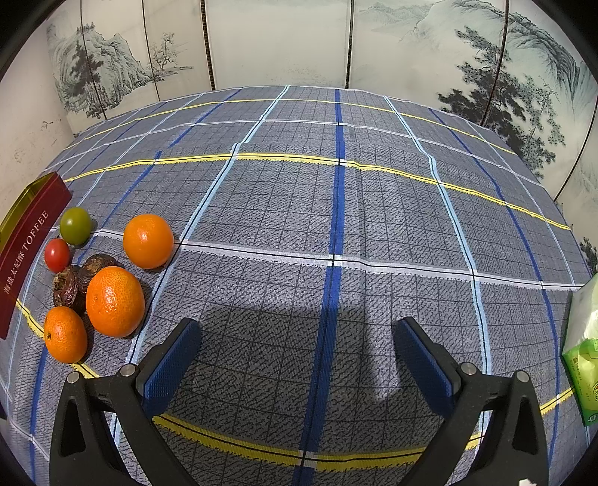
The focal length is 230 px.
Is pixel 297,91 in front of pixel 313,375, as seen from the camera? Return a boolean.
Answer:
false
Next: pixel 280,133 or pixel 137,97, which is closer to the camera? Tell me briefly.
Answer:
Checking pixel 280,133 against pixel 137,97, the one with less depth is pixel 280,133.
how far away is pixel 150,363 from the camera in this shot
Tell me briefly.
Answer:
The camera sees pixel 150,363 at a depth of 6 centimetres.
